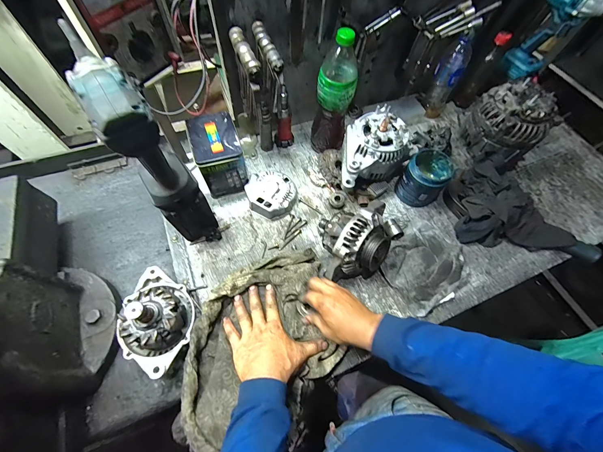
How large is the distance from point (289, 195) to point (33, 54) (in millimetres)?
875

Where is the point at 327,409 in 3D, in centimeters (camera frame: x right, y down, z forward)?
(11.0, 79.3, 113.7)

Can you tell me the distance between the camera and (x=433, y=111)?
0.767m

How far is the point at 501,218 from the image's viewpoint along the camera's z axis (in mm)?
557

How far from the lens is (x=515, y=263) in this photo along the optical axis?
1.876 feet

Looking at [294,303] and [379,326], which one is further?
[294,303]

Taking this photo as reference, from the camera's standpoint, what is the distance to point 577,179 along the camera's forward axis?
687mm

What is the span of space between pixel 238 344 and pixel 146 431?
100.6cm

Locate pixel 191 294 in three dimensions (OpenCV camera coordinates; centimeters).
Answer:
(-21.3, 13.2, 50.8)

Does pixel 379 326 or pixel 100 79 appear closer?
pixel 100 79

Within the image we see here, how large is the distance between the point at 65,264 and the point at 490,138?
0.952 meters

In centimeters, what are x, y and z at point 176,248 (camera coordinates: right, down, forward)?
(-26.2, 4.7, 55.2)

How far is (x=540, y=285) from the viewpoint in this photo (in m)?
1.436

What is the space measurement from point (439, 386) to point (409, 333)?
0.070 m

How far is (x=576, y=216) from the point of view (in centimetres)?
63.9

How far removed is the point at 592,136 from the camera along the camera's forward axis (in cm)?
123.5

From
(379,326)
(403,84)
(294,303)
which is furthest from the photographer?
(403,84)

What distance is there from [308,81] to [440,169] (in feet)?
1.210

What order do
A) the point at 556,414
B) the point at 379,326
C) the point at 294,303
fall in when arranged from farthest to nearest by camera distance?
the point at 294,303
the point at 379,326
the point at 556,414

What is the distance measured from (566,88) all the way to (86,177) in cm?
192.5

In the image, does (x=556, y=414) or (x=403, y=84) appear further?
(x=403, y=84)

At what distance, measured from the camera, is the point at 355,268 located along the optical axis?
49.0cm

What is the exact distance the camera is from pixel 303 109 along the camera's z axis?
2.222 ft
